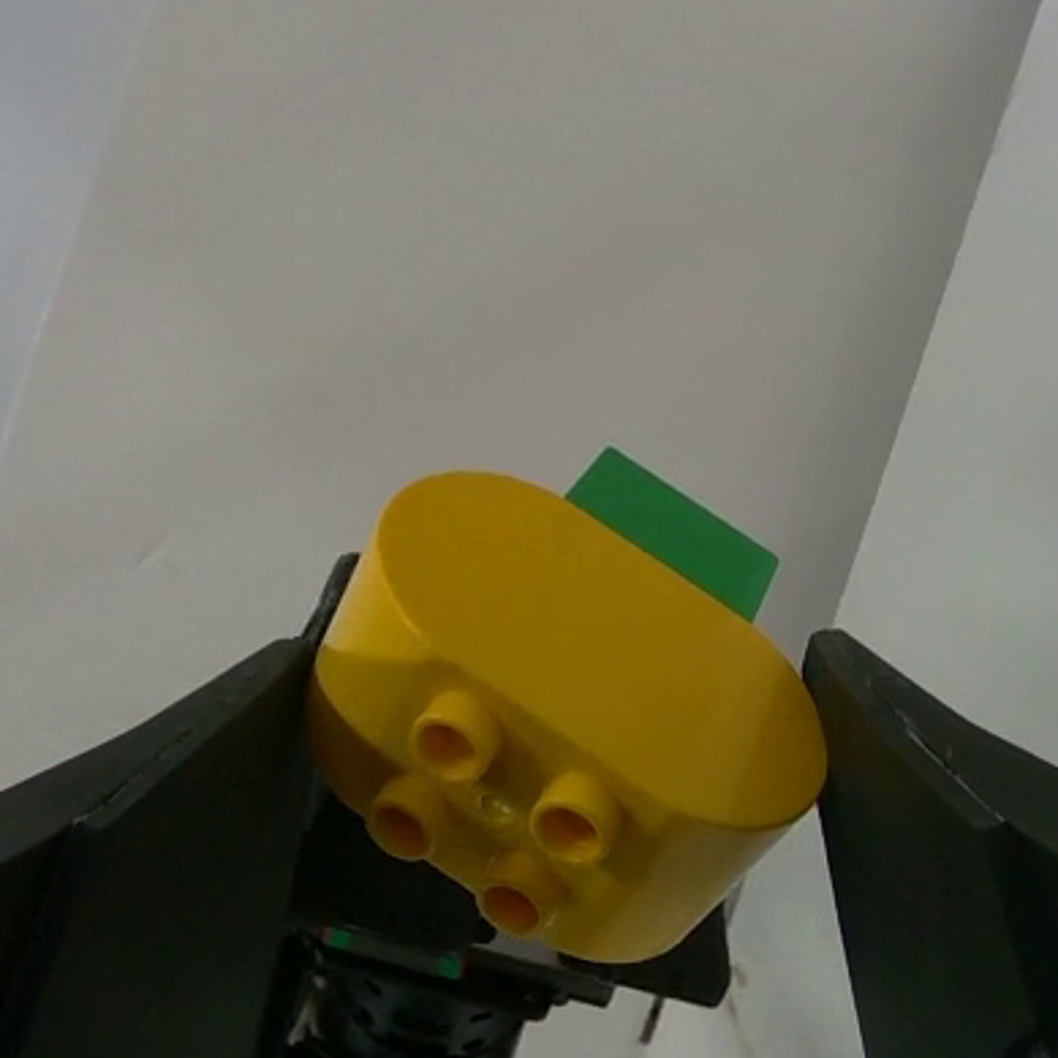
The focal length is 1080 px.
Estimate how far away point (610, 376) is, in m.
0.743
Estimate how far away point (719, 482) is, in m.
0.758
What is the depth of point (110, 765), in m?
0.096
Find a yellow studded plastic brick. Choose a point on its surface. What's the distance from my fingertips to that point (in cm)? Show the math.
Where the fingertips would meet: at (565, 655), depth ≈ 14.9 cm
Yellow studded plastic brick: at (548, 719), depth ≈ 11.2 cm
Forward = object depth - fingertip depth = 11.2 - 14.9 = -3.7 cm
Right of the fingertips ≈ -0.1 cm
Down from the fingertips ≈ 0.2 cm
Distance = sqrt(forward^2 + right^2 + down^2) = sqrt((-3.7)^2 + (-0.1)^2 + 0.2^2) = 3.7 cm
